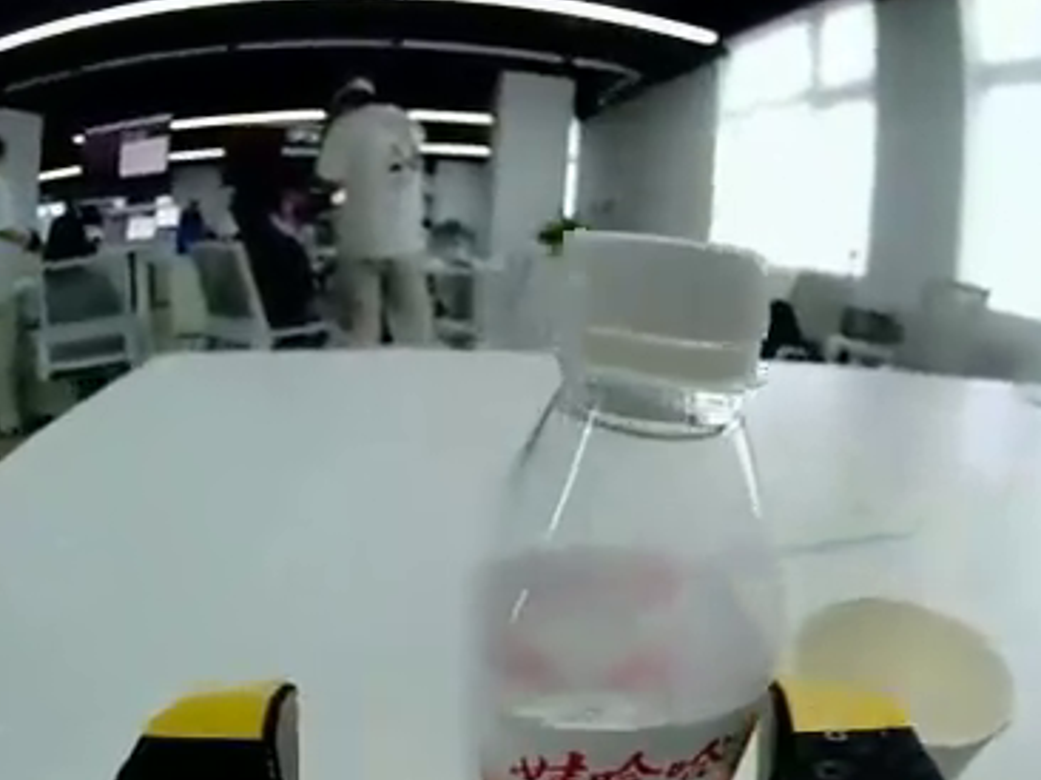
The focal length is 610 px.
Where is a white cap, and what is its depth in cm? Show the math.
Location: (666, 311)
Opposite edges: (658, 379), (670, 237)
Size in the image = √((670 - 658)² + (379 - 237)²) = 143 px
Physical size ≈ 1.8 cm
Depth = focal length · physical size / size in the image = 610 · 1.8 / 143 = 7.7 cm
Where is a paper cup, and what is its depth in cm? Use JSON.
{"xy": [908, 653], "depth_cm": 14.9}
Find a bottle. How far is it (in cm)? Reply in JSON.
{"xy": [630, 604], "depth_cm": 8.0}
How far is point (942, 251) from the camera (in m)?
2.24
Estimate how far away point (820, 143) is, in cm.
300.7
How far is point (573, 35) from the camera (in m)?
4.49
